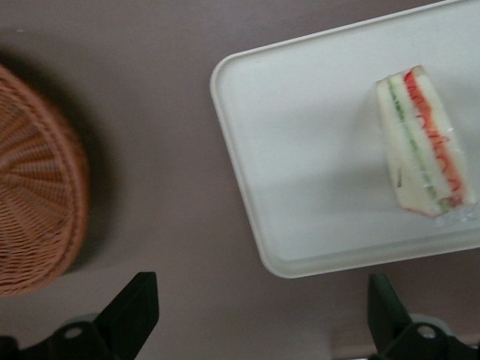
- nearest to the jaws — the reddish-brown round basket at column 31, row 196 or the cream tray at column 299, row 168? Format: JSON
- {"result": "cream tray"}
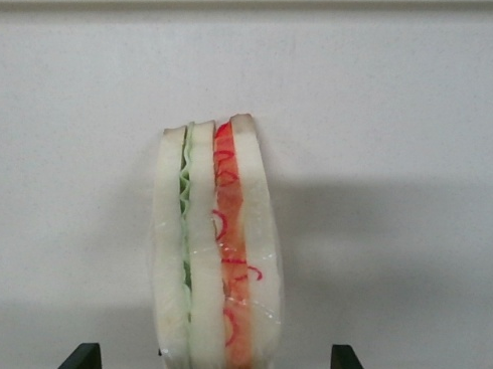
- nearest to the jaws — the sandwich at column 214, row 292 or the tray at column 407, row 130? Format: JSON
- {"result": "sandwich"}
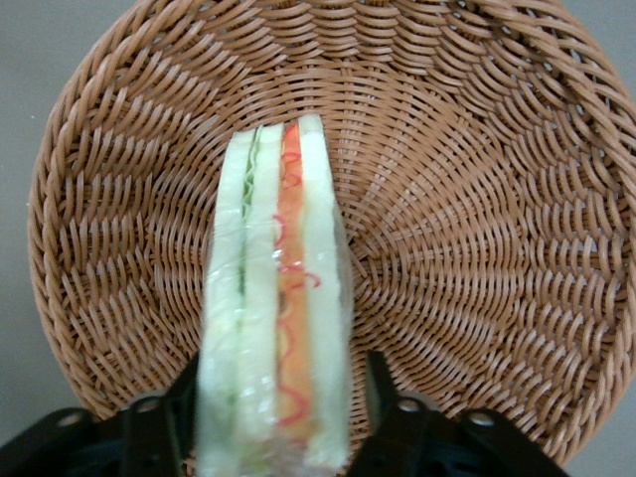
- nearest to the jaws — the basket at column 477, row 199 or the sandwich at column 273, row 298? Format: JSON
- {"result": "sandwich"}
